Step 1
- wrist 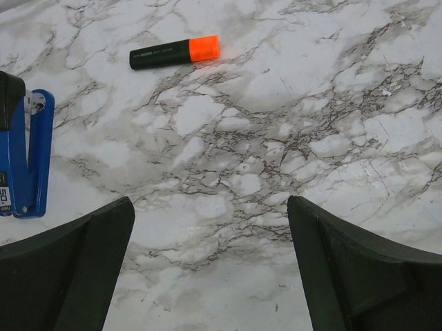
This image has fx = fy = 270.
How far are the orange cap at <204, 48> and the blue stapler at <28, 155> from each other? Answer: The distance is about 22 cm.
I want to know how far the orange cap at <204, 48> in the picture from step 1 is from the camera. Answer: About 30 cm from the camera.
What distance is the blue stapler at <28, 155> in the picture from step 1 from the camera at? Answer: I'd estimate 29 cm.
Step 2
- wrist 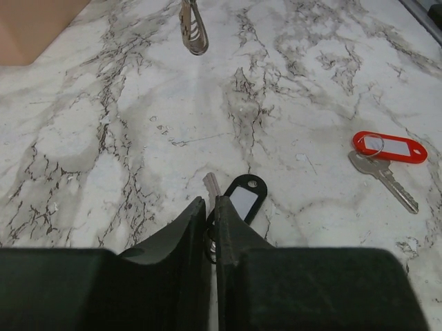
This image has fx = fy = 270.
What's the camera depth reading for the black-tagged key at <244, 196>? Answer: Close to 16 cm.
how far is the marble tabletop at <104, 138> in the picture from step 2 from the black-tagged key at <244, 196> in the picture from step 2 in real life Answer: I'd say 11 cm.
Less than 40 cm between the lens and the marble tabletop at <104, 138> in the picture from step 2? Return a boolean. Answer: True
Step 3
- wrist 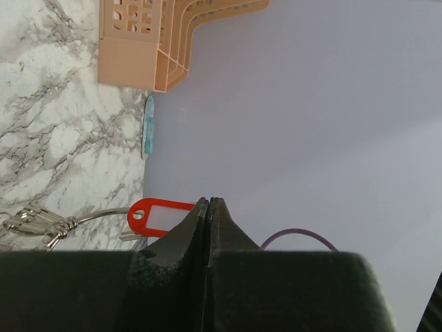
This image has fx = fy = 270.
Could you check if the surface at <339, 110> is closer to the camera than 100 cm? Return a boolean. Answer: True
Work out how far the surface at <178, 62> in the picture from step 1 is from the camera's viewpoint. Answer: I'd say 31 cm.
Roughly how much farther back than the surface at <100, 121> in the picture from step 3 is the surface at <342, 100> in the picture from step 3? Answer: About 27 cm.
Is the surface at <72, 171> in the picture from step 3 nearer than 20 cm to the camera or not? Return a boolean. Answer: False
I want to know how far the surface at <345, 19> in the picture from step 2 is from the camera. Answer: The surface at <345, 19> in the picture from step 2 sits about 32 cm away.
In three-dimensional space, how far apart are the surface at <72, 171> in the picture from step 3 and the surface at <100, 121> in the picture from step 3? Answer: Close to 11 cm.
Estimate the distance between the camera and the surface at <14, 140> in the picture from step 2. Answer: Depth: 20 cm.
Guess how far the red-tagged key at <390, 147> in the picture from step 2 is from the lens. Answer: The camera is 18 cm from the red-tagged key at <390, 147> in the picture from step 2.
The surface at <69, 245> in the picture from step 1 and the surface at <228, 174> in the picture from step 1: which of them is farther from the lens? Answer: Farther: the surface at <228, 174> in the picture from step 1
